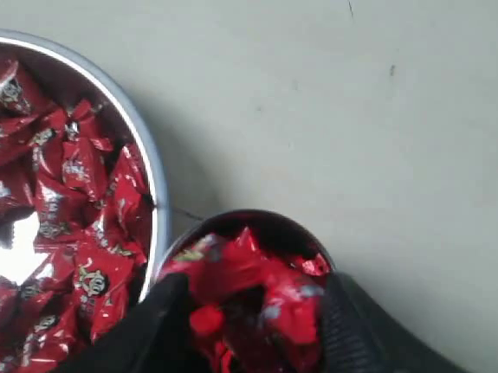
| gripper lateral delta to the steel bowl near (x=67, y=77) | Left: 10.1 cm |
| forward reach from fingertips to the steel bowl near (x=67, y=77) | 13.8 cm |
| Hand cam up/down from the tool axis for the steel bowl near (x=67, y=77) | Up |
